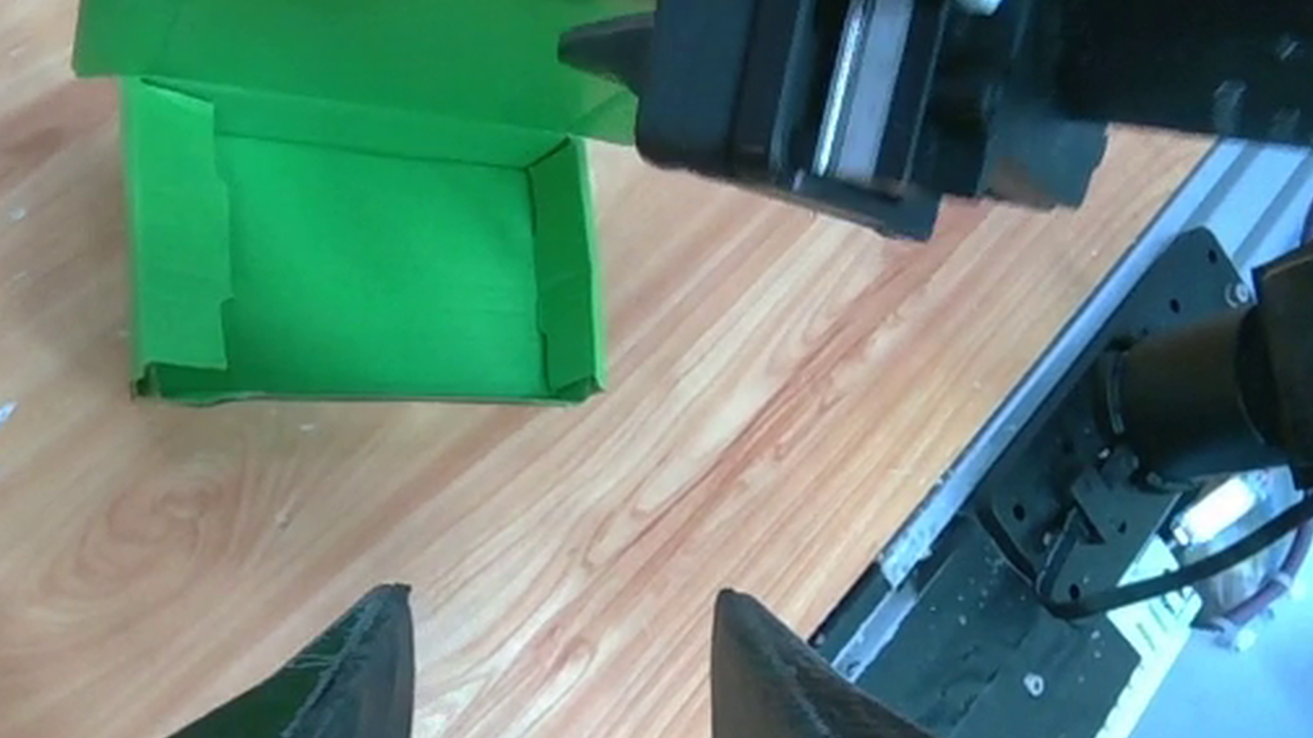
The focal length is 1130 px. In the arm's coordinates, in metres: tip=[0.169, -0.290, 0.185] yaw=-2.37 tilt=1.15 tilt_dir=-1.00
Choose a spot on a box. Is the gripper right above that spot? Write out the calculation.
Box: pixel (360, 116)
Where the gripper would land: (287, 664)
Error right in the picture ≈ 0.003 m
Error up in the picture ≈ 0.148 m
Picture right, in the arm's axes = (cos(yaw), sin(yaw)) = (cos(-2.37), sin(-2.37)) = (-0.717, -0.697)
Picture up, in the arm's axes = (-sin(yaw), cos(yaw)) = (0.697, -0.717)
Move = error right × picture right + error up × picture up = 0.003 × (-0.717, -0.697) + 0.148 × (0.697, -0.717) = (0.101, -0.108) m
Goal = tip + move = (0.169, -0.290) + (0.101, -0.108) = (0.270, -0.398) m
Distance to move = √(0.101² + (-0.108)²) = 0.148 m
Lined up (within 0.02 m)? 0.148 ≥ 0.02, so no
